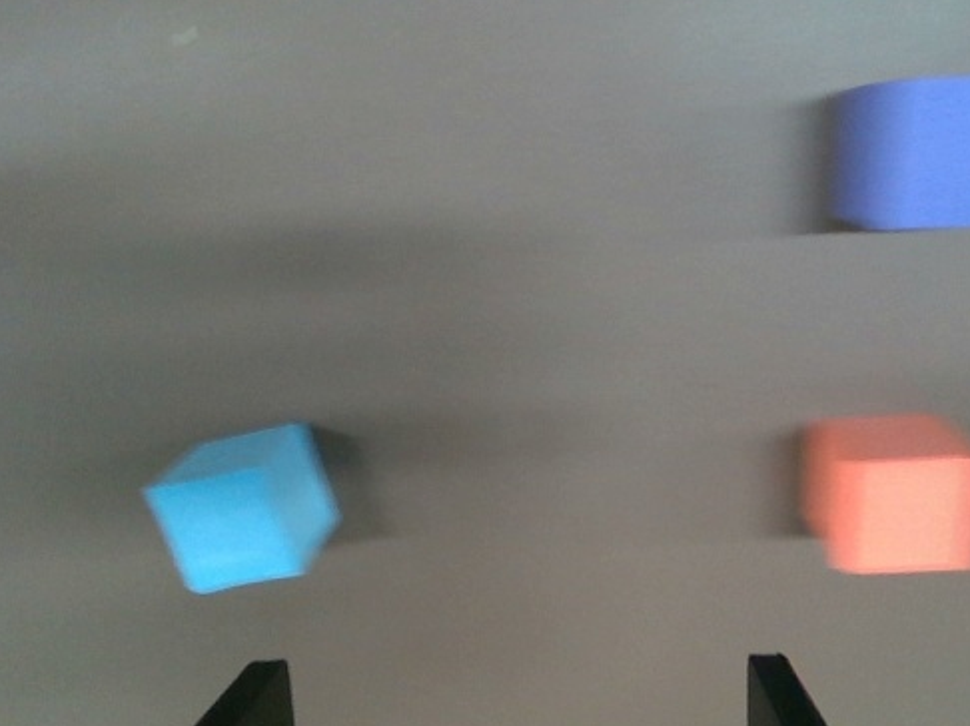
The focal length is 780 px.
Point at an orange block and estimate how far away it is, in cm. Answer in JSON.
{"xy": [897, 491], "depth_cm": 36.5}
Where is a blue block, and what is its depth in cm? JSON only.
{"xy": [242, 503], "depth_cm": 37.0}
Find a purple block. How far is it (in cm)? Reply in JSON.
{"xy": [945, 148], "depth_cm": 31.3}
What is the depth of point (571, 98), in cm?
36.4
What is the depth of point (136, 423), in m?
0.423
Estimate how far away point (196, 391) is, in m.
0.417
